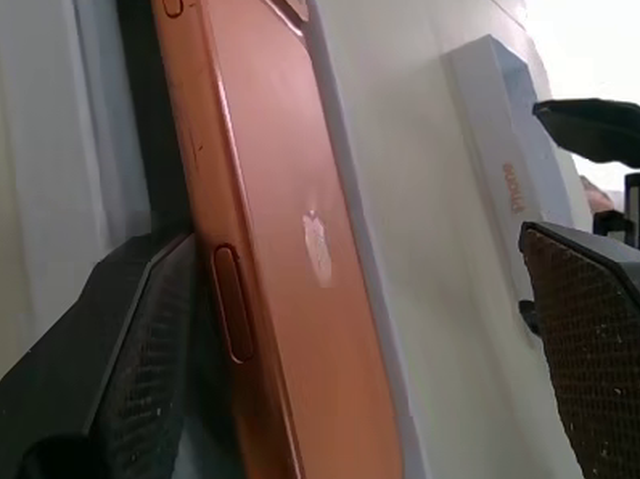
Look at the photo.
I need to know which is nearer the camera, point 449,204 or point 396,399.
Point 396,399.
Tell me the distance from the viewpoint to point 74,249. A rough figure will do. Write numbers in words.
Eleven centimetres.
Would you say point 113,290 is behind point 8,167, depth-wise, from the camera's view? Return a boolean.
False
Can you tell how far point 616,365 is from the camera? A rough figure will do. Write numbers in words.
Seven centimetres.
What is the distance between the camera and point 597,447? A rough figure will do. Write numbers in words.
Eight centimetres.
